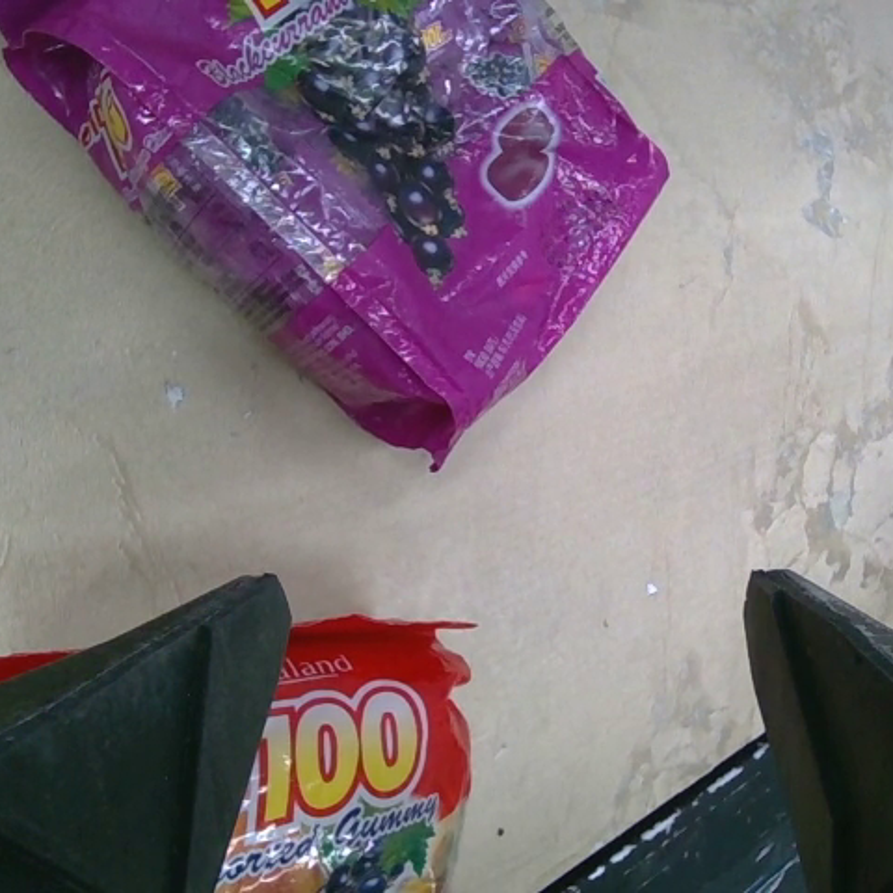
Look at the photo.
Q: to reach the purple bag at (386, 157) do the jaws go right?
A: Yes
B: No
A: B: No
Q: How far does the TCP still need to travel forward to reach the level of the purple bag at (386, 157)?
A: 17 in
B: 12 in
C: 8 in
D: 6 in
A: D: 6 in
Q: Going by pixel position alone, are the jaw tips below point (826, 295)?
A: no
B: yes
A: B: yes
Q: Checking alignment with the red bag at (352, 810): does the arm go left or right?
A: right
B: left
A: B: left
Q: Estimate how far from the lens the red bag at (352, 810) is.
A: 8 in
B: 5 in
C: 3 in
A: A: 8 in
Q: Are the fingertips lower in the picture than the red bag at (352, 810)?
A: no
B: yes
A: A: no
